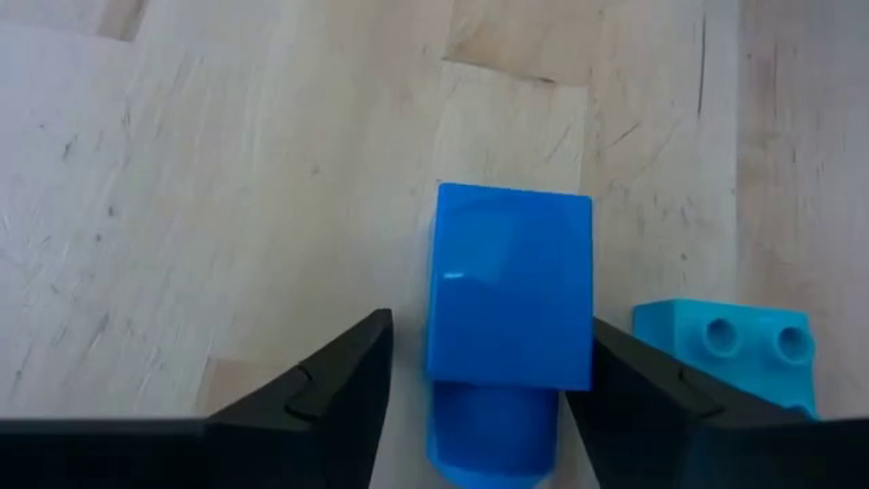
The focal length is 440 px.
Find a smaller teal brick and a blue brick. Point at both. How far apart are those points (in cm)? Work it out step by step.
Smaller teal brick: pixel (747, 344), depth ~ 9.7 cm
Blue brick: pixel (511, 239), depth ~ 8.5 cm
Offset across the image ~ 6.0 cm
Depth offset = 9.7 - 8.5 = 1.2 cm
Total distance = sqrt(offset across the image**2 + depth offset**2) = sqrt(6.0**2 + 1.2**2) = 6.1 cm
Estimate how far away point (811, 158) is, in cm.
13.1
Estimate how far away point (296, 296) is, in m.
0.11
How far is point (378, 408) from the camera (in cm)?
8.9
